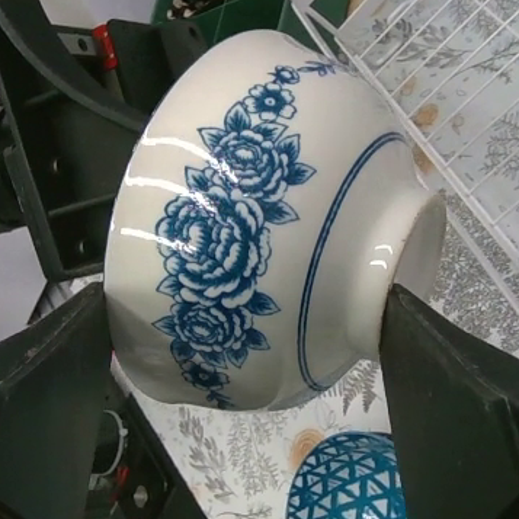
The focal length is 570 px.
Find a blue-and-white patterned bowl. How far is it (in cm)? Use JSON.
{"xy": [272, 212], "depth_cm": 12.2}
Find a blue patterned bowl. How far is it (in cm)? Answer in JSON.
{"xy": [346, 503], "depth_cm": 34.1}
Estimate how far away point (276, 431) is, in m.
0.463
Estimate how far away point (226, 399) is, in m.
0.138
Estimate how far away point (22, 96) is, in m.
0.193
